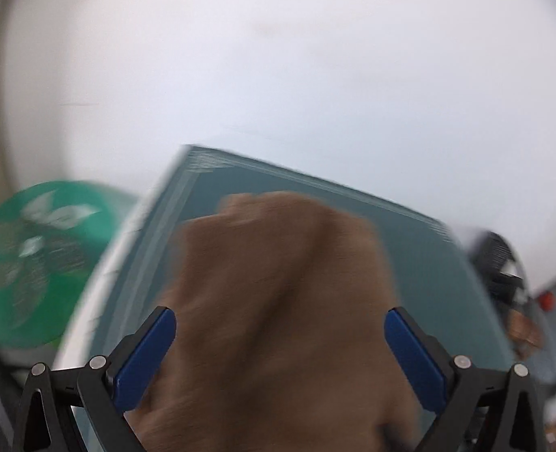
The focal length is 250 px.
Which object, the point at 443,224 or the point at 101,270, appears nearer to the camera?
the point at 101,270

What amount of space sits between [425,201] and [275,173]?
416 millimetres

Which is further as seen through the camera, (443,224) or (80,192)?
(443,224)

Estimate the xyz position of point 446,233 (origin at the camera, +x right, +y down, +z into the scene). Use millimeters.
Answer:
(529, 20, 651)

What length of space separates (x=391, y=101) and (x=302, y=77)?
0.19 metres

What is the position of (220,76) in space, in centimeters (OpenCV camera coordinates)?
(-11.2, -29.1, 41.1)

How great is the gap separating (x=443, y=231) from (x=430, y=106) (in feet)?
1.31

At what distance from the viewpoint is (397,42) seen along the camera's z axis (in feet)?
1.13

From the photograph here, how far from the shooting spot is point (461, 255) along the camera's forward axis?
1.945ft

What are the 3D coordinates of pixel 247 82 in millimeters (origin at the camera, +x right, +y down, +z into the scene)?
(-60, -277, 422)

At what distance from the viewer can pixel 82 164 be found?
0.50 metres

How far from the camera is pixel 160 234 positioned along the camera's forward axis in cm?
30.1

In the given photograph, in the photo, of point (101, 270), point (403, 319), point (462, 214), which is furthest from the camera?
point (462, 214)

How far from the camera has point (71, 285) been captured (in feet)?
1.10

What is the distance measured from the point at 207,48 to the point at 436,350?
523mm

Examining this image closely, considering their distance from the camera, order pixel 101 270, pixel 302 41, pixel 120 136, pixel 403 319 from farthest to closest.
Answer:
1. pixel 120 136
2. pixel 302 41
3. pixel 101 270
4. pixel 403 319

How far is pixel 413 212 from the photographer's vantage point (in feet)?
2.07

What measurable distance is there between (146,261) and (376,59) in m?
0.52

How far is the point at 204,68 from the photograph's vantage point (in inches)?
15.66

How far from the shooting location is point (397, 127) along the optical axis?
47.0 centimetres

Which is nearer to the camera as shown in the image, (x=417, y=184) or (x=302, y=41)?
(x=302, y=41)

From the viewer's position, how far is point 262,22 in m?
0.34

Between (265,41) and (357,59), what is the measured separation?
176mm
